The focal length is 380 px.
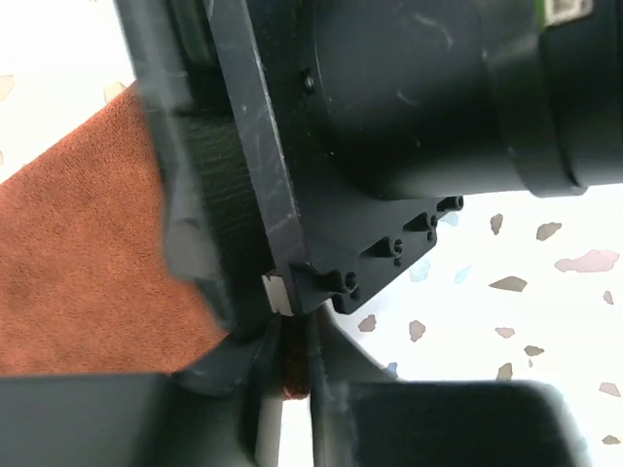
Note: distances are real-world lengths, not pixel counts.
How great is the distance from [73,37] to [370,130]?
0.17m

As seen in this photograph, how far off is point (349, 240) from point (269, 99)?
1.42 inches

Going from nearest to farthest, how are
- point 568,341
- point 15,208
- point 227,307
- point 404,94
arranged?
1. point 404,94
2. point 227,307
3. point 15,208
4. point 568,341

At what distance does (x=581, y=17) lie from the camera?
4.4 cm

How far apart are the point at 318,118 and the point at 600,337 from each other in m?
0.20

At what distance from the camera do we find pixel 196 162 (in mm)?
84

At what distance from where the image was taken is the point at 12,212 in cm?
16.8

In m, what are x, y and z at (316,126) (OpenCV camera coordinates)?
(0.000, -0.023, 0.078)

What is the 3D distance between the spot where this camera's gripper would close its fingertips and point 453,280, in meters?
0.08

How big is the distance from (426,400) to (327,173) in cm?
5.8

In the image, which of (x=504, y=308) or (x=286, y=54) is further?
(x=504, y=308)

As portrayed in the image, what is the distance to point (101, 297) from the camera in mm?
173

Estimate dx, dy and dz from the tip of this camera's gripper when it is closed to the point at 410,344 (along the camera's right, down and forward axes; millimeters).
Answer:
(55, 30, 42)

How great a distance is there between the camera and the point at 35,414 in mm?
31

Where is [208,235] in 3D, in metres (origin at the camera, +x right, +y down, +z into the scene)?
(-0.026, 0.000, 0.091)

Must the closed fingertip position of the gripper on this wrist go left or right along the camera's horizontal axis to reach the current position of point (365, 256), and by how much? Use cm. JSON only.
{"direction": "right", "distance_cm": 2.0}

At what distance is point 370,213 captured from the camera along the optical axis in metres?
0.09

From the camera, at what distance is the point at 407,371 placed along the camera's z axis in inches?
7.58

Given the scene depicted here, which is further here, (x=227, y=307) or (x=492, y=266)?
(x=492, y=266)

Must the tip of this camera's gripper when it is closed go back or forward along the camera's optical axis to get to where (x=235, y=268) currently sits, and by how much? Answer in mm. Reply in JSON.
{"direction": "back", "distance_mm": 53}

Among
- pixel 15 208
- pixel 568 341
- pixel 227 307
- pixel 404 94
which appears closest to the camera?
pixel 404 94

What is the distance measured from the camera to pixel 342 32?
66mm

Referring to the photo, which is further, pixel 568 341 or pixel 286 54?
pixel 568 341

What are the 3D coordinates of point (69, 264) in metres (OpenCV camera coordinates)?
(-0.113, 0.013, 0.171)

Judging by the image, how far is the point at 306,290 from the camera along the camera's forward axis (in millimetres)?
91

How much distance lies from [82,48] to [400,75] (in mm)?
178

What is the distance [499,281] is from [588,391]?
0.249 feet
